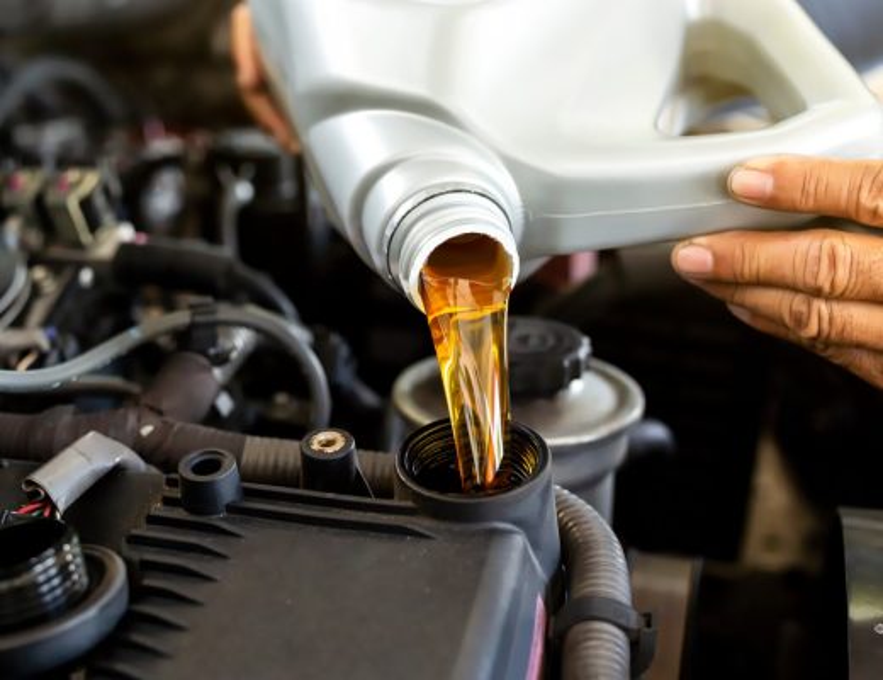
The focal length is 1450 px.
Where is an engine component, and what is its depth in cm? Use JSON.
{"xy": [547, 405], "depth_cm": 55.6}
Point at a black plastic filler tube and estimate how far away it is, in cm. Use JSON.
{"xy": [488, 507], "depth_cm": 40.8}
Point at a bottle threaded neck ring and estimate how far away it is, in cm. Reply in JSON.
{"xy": [444, 230], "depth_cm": 43.8}
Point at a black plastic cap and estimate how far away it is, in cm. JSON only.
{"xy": [544, 356], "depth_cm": 54.9}
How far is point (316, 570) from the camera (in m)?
0.404
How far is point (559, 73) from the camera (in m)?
0.528
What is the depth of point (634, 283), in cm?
74.2
